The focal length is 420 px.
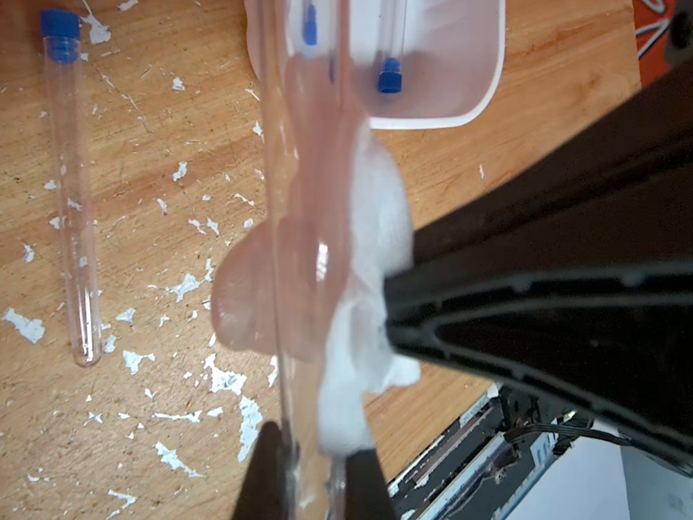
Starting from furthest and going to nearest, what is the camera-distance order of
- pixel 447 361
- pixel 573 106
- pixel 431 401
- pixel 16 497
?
pixel 573 106, pixel 431 401, pixel 16 497, pixel 447 361

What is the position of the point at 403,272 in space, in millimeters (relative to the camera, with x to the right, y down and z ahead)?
(12, 2, 94)

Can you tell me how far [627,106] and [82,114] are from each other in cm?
22.2

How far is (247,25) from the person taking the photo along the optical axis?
233mm

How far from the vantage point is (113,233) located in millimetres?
216

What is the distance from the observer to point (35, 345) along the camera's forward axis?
206 mm

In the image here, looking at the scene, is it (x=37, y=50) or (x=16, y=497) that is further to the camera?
(x=16, y=497)

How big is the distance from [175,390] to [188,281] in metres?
0.060

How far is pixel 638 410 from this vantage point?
9.2cm

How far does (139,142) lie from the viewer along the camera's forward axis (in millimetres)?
214

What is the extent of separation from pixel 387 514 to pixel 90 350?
20.0 cm

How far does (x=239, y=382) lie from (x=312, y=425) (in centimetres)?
18.6

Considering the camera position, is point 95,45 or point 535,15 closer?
point 95,45

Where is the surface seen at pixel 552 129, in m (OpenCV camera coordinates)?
(0.201, -0.121, 0.416)

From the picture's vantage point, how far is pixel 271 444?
8.9cm

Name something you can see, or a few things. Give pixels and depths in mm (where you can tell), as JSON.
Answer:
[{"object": "white tub", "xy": [490, 87], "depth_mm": 262}, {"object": "clear test tube", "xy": [310, 34]}]

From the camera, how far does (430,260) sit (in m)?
0.092

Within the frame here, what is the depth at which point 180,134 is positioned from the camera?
8.85 inches
